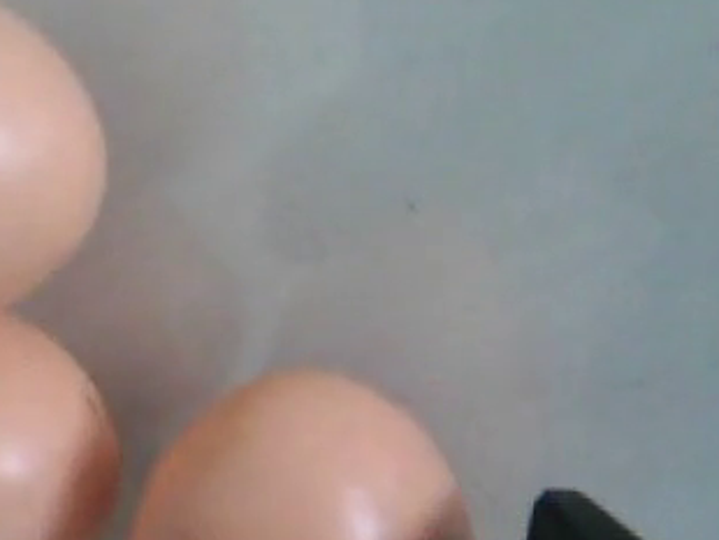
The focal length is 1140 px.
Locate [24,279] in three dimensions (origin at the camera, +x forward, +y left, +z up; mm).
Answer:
(132, 40, -1)

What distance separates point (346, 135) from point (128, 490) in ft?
0.243

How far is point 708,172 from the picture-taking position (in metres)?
0.135

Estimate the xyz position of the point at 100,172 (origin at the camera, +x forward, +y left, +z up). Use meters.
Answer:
(0.134, 0.031, 0.012)

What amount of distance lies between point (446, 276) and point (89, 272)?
5.5 centimetres

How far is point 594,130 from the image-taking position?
0.448 ft

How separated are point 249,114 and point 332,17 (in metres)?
0.018

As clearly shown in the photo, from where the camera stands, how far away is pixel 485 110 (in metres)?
0.140

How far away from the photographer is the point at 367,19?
0.458 feet

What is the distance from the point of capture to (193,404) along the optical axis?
0.173 meters

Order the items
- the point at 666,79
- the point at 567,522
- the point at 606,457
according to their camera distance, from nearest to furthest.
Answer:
the point at 567,522 → the point at 666,79 → the point at 606,457

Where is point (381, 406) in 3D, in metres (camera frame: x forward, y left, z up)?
(0.132, -0.002, -0.016)

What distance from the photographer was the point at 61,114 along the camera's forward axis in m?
0.125

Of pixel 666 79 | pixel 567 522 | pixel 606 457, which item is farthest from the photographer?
pixel 606 457

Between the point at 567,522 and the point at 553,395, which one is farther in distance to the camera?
the point at 553,395

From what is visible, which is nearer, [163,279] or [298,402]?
[298,402]

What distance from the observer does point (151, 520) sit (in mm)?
133

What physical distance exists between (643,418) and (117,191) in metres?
0.077

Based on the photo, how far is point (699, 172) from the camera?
13.5 cm

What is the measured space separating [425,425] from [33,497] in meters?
0.054

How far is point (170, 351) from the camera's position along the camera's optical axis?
170mm

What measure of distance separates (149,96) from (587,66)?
0.189 feet

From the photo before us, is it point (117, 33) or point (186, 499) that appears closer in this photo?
point (186, 499)
